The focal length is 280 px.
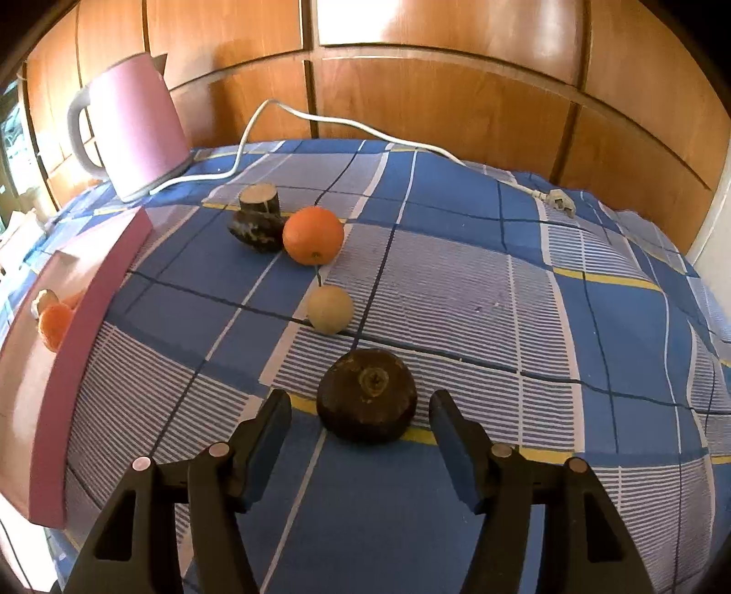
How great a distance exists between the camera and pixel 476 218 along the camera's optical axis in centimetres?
23.0

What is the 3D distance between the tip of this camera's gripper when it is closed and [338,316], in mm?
43

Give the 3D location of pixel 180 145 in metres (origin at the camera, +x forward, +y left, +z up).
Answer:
(0.311, 0.279, 0.271)

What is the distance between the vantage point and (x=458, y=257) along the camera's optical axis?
0.20 metres

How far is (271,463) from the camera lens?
8.3 centimetres

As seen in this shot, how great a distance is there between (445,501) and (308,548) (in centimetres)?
6.1

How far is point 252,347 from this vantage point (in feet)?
0.49

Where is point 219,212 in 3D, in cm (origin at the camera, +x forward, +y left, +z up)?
(24.1, 13.9, 10.6)

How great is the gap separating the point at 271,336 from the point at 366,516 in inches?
4.17

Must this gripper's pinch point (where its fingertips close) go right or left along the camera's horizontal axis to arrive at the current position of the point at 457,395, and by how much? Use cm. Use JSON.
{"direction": "right", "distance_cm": 4.8}

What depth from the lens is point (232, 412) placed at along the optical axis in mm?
123

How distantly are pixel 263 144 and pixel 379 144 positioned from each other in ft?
0.63

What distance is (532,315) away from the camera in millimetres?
163

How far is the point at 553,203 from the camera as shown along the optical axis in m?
0.24

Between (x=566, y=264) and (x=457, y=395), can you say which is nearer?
(x=457, y=395)

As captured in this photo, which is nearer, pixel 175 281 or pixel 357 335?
pixel 357 335

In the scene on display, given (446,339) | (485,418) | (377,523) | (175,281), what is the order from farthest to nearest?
(175,281)
(446,339)
(485,418)
(377,523)

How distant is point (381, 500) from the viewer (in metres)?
0.10

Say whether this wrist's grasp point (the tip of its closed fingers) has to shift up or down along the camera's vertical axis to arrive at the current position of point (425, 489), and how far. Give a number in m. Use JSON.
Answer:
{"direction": "down", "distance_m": 0.036}

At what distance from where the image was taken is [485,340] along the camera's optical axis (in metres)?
0.15

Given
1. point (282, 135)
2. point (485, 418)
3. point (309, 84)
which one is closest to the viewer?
point (485, 418)

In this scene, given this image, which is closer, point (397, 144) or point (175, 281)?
point (175, 281)

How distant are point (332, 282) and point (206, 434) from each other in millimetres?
119

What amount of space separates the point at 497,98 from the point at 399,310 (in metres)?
0.35

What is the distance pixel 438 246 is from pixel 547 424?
0.15 meters

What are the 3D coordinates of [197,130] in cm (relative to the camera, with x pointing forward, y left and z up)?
(39.6, 32.1, 37.5)

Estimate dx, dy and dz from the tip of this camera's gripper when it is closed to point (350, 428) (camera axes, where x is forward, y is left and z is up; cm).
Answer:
(-2.4, 0.5, -0.7)
